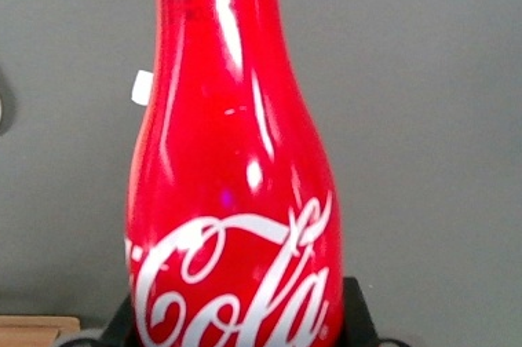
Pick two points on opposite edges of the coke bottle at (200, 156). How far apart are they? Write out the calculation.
Real size ≈ 4.1 cm
Endpoints: (133, 158), (323, 154)
Apparent size = sqrt((323 - 133)^2 + (158 - 154)^2) = 190 px
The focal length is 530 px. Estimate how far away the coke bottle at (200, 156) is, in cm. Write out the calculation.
Depth = focal length * real size / apparent size = 530 * 4.1 / 190 = 11.4 cm
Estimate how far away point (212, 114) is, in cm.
10.7
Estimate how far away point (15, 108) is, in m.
0.450
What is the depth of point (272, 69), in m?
0.112
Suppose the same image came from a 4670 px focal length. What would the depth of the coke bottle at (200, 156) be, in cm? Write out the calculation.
Depth = focal length * real size / apparent size = 4670 * 4.1 / 190 = 100.8 cm
